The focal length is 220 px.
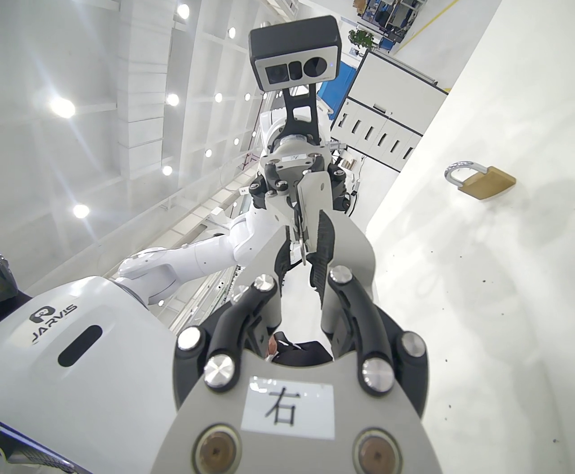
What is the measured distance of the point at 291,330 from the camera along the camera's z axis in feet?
11.091

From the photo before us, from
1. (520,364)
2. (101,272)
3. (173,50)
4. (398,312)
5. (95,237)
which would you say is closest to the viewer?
(520,364)

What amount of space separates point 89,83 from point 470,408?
4132mm

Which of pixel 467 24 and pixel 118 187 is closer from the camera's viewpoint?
pixel 467 24

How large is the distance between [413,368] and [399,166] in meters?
2.448

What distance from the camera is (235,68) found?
4.762m

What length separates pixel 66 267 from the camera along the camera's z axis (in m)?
3.290

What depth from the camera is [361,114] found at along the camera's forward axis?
6.738 feet

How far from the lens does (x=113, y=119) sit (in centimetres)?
300.5

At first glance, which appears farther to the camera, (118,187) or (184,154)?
(184,154)

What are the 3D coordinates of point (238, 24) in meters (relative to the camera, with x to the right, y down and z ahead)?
(-1.146, -4.258, 4.195)

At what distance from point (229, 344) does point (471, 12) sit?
3754mm

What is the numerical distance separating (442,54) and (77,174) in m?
5.246

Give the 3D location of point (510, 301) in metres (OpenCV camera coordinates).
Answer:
(0.191, 0.065, 0.177)

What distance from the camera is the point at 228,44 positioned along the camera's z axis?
4.184m

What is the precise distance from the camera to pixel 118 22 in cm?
237.5

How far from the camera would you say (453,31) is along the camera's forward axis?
2.406 m

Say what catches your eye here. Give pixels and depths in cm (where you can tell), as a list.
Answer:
- thin metal key (304, 252)
- brass padlock (487, 182): 22.9 cm
- white table (472, 278): 22.4 cm
